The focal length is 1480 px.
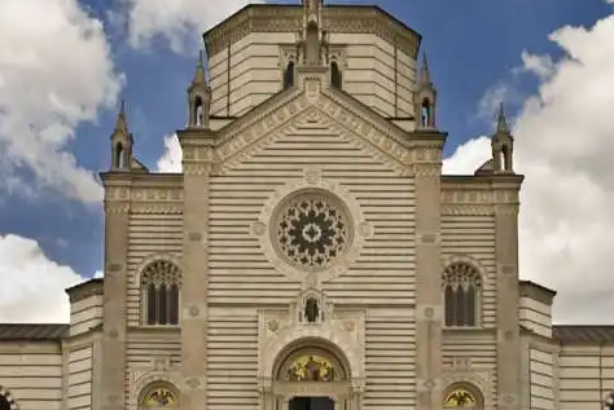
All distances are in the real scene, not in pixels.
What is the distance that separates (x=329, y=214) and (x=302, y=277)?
9.71 feet

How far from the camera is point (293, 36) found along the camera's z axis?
66903mm

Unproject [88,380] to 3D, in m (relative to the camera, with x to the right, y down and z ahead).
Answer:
(-8.92, 7.20, 60.62)

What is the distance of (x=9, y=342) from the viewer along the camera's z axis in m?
62.8

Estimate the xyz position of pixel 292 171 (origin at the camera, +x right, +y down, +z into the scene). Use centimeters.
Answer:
(-61, -138, 6065)

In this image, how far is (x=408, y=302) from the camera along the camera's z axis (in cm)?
5890

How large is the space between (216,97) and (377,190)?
11220 mm

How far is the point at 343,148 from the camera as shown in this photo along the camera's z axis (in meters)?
60.9

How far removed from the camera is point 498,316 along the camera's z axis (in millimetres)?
60022

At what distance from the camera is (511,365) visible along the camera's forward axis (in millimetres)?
59404

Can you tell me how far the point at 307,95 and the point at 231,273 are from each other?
320 inches

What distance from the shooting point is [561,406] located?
6224 centimetres

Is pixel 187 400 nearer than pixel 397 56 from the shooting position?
Yes

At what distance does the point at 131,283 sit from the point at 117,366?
3.46 metres

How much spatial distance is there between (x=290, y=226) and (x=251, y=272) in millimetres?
2499

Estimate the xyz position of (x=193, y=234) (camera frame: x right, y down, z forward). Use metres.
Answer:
(-4.55, 1.20, 59.59)

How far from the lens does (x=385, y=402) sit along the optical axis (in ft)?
191

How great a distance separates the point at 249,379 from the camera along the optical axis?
5836 centimetres

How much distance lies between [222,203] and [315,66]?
696cm
